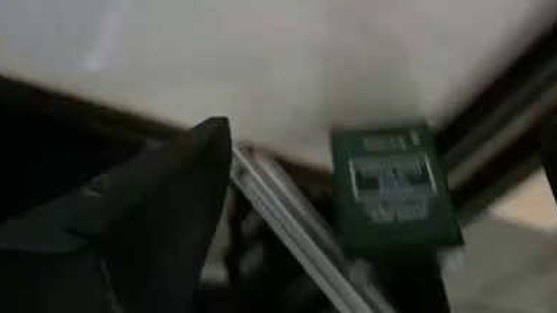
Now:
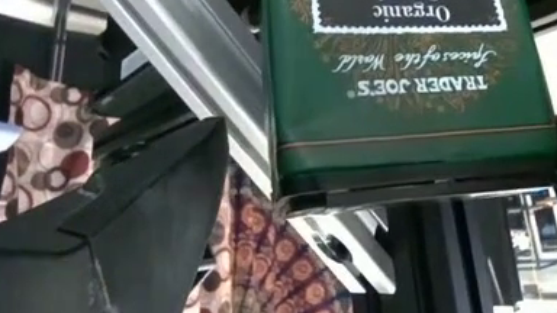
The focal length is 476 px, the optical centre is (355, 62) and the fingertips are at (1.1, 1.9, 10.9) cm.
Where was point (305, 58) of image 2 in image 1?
[352, 210]
